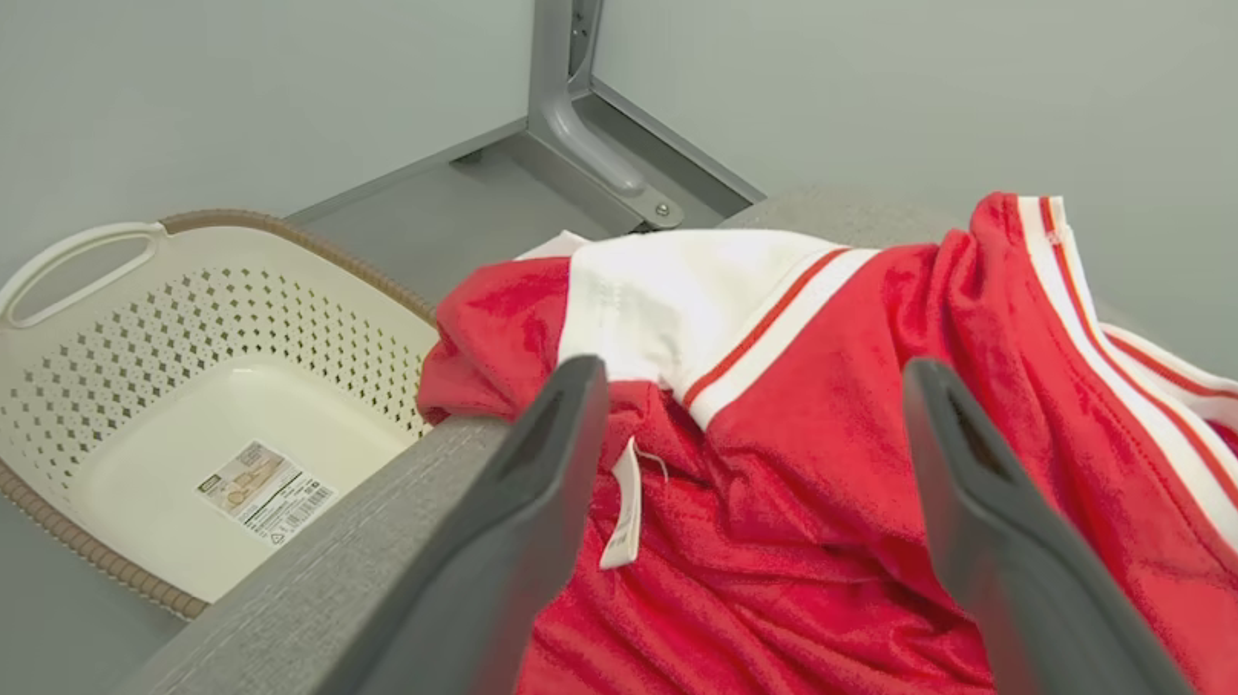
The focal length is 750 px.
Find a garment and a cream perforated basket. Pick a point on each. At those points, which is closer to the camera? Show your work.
Garment: at (808, 547), depth ~ 21.0 cm
Cream perforated basket: at (180, 378), depth ~ 59.3 cm
Compare the depths: 21.0 < 59.3
Answer: garment
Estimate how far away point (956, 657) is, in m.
0.200
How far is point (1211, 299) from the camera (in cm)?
64.8
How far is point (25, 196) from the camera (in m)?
0.458
